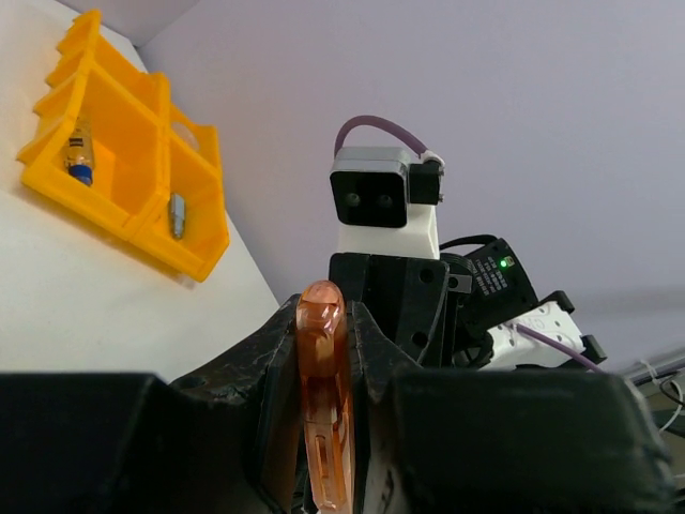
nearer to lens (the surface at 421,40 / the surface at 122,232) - the surface at 122,232
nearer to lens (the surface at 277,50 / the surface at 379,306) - the surface at 379,306
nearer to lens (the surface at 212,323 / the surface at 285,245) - the surface at 212,323
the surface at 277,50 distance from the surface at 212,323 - 52.0 cm
